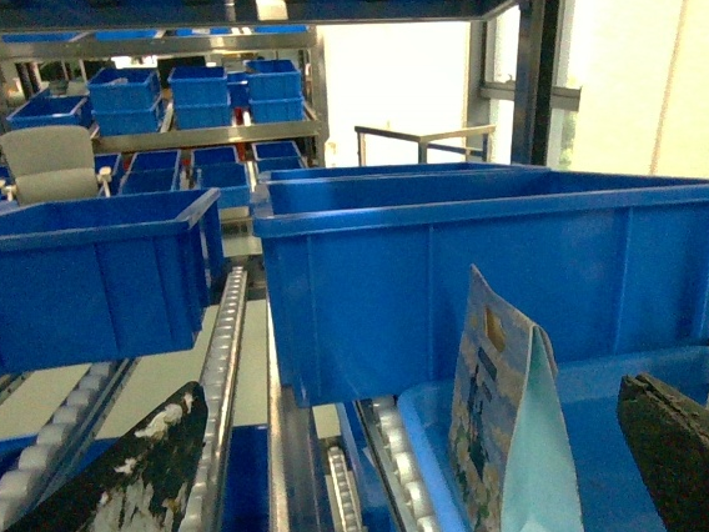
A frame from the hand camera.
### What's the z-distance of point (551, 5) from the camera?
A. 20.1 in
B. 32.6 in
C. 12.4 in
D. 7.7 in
B

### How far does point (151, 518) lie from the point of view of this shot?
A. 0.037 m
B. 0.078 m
B

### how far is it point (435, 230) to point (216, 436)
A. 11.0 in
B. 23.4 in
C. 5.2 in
A

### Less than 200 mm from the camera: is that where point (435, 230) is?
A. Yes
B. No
B

